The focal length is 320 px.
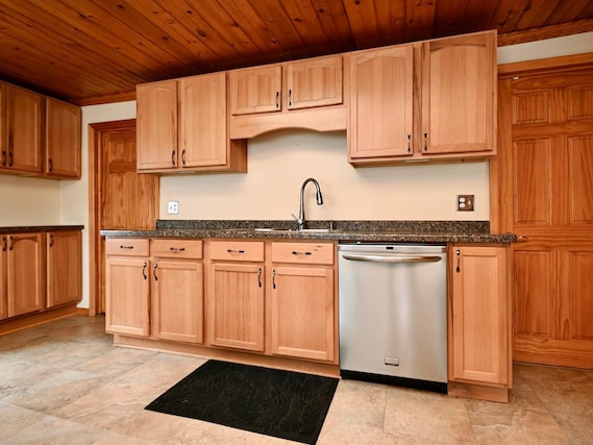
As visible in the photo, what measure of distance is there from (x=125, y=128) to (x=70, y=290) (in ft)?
5.87

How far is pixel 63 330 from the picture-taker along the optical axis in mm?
3033

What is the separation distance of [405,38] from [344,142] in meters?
0.86

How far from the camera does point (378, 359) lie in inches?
75.2

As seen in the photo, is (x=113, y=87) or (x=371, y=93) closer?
(x=371, y=93)

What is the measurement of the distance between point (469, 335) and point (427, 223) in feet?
2.85

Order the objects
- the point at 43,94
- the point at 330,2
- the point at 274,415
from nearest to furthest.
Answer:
the point at 274,415
the point at 330,2
the point at 43,94

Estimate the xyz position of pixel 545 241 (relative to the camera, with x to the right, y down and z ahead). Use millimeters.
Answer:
(1768, 134, 2213)

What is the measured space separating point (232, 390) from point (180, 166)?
176 cm

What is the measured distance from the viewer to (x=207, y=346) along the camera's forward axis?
2.37 m

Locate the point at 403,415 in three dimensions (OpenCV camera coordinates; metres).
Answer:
(0.56, 1.00, 1.65)

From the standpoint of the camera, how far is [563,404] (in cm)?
170

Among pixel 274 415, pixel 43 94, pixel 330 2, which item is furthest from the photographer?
pixel 43 94

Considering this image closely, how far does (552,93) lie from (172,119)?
9.43ft

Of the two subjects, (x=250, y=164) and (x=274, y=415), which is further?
(x=250, y=164)

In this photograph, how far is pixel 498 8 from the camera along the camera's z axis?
2.00 metres

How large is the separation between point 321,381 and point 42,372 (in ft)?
6.03

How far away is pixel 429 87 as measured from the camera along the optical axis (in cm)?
207

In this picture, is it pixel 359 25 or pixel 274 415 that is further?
pixel 359 25

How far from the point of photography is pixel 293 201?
2720mm

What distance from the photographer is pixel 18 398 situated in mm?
1875

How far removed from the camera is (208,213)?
301cm

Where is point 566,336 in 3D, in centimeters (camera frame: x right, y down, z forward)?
(188, 79, 217)
